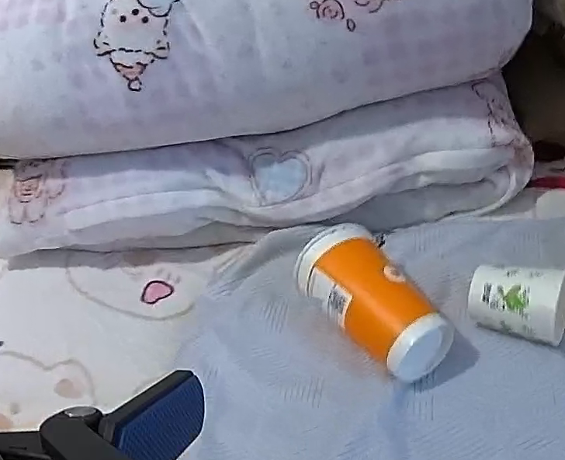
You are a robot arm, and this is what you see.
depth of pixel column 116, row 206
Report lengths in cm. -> 61.6 cm.
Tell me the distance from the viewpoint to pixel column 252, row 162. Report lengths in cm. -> 63.3 cm.
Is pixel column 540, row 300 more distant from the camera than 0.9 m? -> No.
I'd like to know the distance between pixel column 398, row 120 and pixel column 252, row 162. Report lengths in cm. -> 16.4 cm.
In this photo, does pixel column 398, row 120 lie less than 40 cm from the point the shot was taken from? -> No.
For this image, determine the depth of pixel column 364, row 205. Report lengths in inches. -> 24.7 in.
